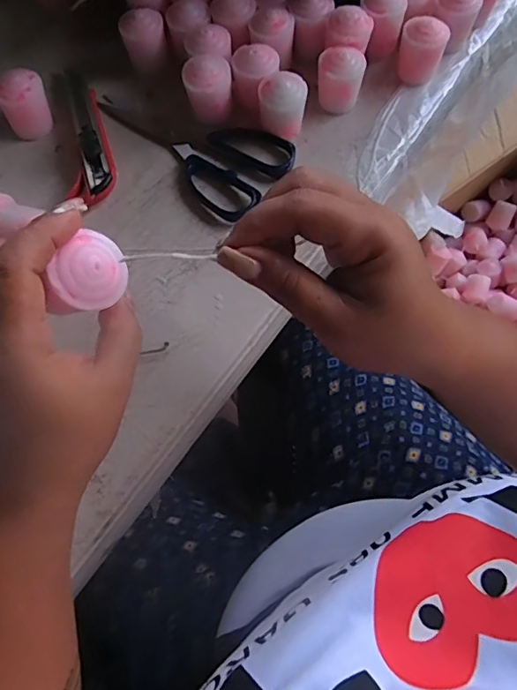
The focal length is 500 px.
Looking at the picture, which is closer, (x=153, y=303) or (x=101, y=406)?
(x=101, y=406)

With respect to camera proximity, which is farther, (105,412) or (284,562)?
(284,562)

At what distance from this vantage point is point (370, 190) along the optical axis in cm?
41.2

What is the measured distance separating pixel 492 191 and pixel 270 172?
24.97 inches

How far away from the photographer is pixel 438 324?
22.9 cm

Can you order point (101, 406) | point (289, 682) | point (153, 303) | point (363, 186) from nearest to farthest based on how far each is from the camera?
point (289, 682)
point (101, 406)
point (153, 303)
point (363, 186)

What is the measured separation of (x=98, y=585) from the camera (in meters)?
0.448

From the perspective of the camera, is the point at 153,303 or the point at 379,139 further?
the point at 379,139

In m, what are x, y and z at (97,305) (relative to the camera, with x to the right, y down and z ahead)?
(-0.076, -0.018, 0.234)

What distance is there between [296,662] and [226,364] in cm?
20.0

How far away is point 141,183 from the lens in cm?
41.0

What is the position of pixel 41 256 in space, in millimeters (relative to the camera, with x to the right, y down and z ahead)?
(-91, -37, 210)

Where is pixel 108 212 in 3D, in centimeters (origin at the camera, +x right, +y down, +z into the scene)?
(-12.0, -10.6, 39.8)

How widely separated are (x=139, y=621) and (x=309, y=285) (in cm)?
35.3

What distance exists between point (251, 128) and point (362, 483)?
316mm

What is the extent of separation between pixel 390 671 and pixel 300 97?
38.0 centimetres

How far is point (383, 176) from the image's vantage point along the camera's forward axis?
414 millimetres

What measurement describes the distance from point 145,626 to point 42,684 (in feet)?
0.661

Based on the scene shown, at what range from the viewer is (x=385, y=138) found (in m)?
0.422

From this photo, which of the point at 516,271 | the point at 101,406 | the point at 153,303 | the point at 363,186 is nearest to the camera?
the point at 101,406

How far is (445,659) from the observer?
0.185 metres

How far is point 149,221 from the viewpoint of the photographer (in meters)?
0.396

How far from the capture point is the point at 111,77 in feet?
1.484
